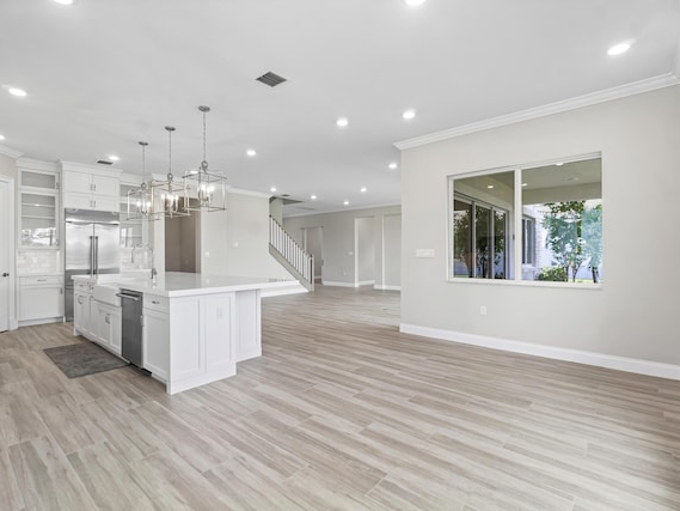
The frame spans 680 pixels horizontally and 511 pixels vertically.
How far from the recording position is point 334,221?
1328cm

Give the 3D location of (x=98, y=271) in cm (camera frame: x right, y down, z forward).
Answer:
(-454, 29, 649)

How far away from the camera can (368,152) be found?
602cm

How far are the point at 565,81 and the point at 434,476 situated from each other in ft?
12.3

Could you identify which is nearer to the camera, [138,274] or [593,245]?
[593,245]

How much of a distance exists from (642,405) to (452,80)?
3.23 m

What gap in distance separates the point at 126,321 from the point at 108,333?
2.22ft

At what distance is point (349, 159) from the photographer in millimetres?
6479

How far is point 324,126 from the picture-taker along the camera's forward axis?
4.74 m

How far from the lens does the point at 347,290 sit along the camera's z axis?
11.8 metres

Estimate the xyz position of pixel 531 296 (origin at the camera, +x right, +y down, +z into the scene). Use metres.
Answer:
(2.28, 0.49, 4.37)

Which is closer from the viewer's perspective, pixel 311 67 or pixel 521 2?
pixel 521 2

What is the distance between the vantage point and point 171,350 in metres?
3.05

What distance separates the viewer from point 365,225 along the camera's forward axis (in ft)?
43.6

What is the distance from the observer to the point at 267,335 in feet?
17.2

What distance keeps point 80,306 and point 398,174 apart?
20.2 feet

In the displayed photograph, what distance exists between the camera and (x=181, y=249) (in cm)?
932

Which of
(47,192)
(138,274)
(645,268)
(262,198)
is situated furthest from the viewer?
(262,198)

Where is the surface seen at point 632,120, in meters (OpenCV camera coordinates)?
(2.96, -1.37, 3.75)

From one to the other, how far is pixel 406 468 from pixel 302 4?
300 centimetres

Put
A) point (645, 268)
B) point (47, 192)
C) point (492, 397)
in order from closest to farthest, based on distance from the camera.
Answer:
point (492, 397) < point (645, 268) < point (47, 192)

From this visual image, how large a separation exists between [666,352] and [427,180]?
10.5ft

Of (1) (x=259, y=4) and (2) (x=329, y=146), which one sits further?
(2) (x=329, y=146)
